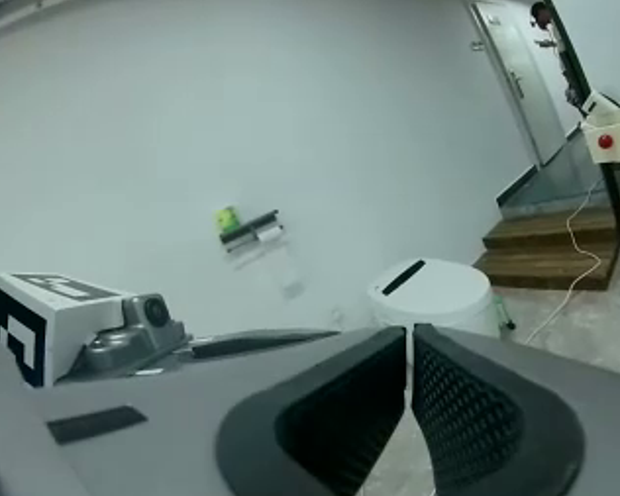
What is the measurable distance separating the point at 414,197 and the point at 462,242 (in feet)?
1.737

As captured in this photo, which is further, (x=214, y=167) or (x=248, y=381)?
(x=214, y=167)

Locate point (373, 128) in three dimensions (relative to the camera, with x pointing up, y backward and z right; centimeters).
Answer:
(73.8, -171.3, 37.1)

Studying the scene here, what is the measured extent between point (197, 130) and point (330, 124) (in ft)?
2.356

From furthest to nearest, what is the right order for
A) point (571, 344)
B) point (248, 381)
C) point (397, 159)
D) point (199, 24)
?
point (397, 159) → point (199, 24) → point (571, 344) → point (248, 381)

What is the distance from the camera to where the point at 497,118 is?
84.66 inches

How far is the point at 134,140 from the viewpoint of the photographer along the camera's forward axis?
51.88 inches

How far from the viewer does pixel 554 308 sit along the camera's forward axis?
4.032ft

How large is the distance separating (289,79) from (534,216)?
1.985 meters

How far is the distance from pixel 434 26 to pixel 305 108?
155.7cm

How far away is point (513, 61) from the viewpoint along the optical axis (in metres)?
2.278

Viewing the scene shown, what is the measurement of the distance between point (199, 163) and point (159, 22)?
0.807 m

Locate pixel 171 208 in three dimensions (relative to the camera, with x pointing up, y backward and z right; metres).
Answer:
(0.157, -1.384, -0.635)

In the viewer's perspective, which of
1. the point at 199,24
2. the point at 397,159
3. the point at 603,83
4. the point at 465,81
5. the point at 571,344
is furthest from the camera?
the point at 465,81

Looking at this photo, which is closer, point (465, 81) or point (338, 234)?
point (338, 234)

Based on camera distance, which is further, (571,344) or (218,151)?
(218,151)

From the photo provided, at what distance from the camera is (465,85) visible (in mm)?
2017

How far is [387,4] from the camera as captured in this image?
69.13 inches

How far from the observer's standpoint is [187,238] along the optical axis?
1.406 metres

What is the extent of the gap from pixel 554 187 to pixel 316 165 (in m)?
1.948

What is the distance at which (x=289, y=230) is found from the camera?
1553 millimetres

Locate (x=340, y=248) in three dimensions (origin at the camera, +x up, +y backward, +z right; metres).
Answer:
(-0.002, -1.644, 0.162)

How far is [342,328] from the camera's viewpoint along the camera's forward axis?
1.644 metres
